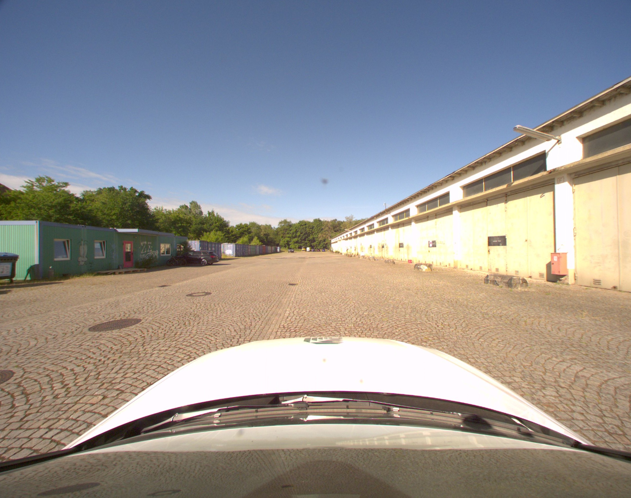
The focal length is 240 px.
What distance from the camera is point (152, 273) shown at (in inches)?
608

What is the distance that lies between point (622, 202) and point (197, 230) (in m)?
82.5

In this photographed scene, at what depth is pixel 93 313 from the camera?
574cm

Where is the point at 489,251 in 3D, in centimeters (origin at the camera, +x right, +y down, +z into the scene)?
(839, 19, 1165)

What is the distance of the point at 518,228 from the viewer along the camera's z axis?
10003 mm

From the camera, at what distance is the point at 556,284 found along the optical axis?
7.93 metres

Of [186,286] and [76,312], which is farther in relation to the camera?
[186,286]

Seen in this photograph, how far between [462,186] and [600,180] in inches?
265

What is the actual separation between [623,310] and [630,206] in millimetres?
3616

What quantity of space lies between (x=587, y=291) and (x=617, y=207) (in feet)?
8.30

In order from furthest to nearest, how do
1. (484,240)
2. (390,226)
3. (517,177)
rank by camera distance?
1. (390,226)
2. (484,240)
3. (517,177)

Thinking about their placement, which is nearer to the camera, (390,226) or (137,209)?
(390,226)

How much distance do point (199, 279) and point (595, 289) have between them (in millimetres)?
15978

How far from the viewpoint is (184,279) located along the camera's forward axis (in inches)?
524

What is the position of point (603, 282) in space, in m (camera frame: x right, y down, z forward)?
(8.53, 1.04, 7.09)

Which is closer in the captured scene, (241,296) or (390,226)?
(241,296)

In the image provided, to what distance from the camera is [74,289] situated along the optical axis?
31.3ft

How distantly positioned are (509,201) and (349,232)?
144 feet

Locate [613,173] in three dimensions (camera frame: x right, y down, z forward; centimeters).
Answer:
(849, -213, 683)

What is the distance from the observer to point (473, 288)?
7.82 meters

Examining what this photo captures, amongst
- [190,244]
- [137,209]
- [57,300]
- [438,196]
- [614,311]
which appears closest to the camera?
[614,311]

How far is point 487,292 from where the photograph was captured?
23.2 feet

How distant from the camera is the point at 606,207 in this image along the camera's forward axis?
7017mm
